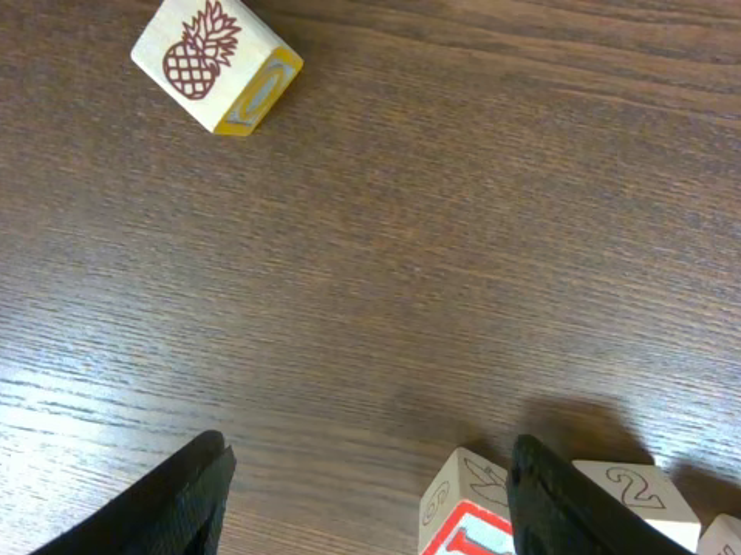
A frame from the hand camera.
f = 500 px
Prompt: If the screen darkens row by row starting at the top, which of the pineapple block at pixel column 217, row 62 or the red-bordered block at pixel column 467, row 510 goes dark first?
Response: The pineapple block.

Prompt: If a tool sweeps the red-bordered block at pixel column 467, row 510 leftward in the camera image, does the red-bordered block at pixel column 467, row 510 get closer to the pineapple block at pixel column 217, row 62?
Response: Yes.

Prompt: Going by the picture, should the pineapple block at pixel column 217, row 62 be shifted left or right to make it less off-centre?
Response: Right.

